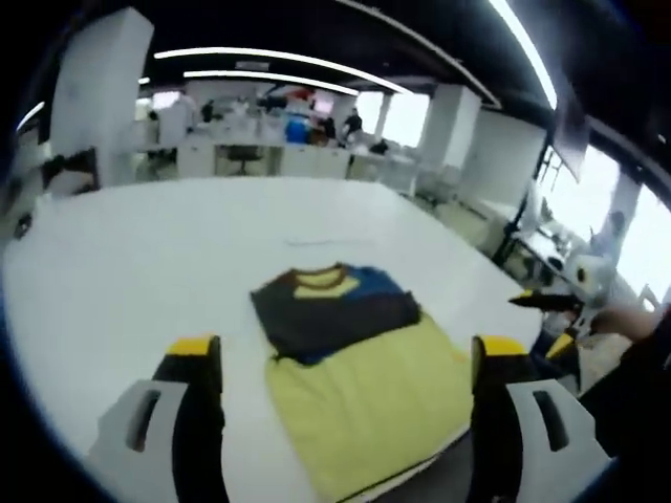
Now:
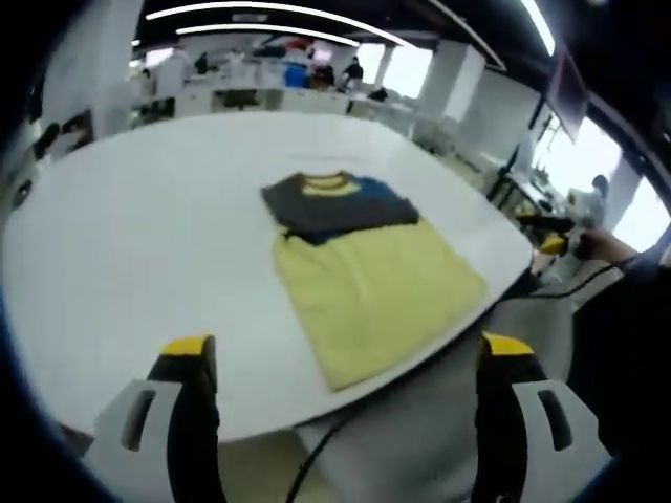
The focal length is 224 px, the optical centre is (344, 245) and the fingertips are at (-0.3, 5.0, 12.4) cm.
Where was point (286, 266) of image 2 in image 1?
[279, 394]
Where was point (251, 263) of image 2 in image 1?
[242, 387]
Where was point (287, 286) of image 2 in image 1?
[282, 417]
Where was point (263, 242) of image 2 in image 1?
[254, 363]
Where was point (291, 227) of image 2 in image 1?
[282, 348]
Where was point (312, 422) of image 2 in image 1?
out of view
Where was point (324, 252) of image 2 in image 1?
[318, 375]
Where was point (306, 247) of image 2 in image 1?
[299, 370]
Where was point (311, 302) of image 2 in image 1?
[306, 432]
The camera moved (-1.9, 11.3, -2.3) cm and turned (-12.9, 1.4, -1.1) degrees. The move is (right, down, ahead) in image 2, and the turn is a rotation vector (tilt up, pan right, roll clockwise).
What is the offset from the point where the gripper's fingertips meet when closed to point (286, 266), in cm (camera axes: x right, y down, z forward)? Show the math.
Same point in image 1: (279, 394)
Lens distortion: too large to triangulate
Estimated depth ≈ 31.3 cm
Right of the camera ≈ -8.3 cm
Down from the camera ≈ 3.0 cm
Offset = (right, down, depth) − fingertips = (-8.3, 3.0, 31.3) − (-0.3, 5.0, 12.4) = (-8.0, -2.0, 18.9) cm
Between the fingers? no
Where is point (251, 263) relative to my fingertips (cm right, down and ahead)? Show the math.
Same point in image 1: (242, 387)
Lens distortion: too large to triangulate
Estimated depth ≈ 30.4 cm
Right of the camera ≈ -13.6 cm
Down from the camera ≈ 2.6 cm
Offset = (right, down, depth) − fingertips = (-13.6, 2.6, 30.4) − (-0.3, 5.0, 12.4) = (-13.3, -2.4, 18.0) cm
Between the fingers? no
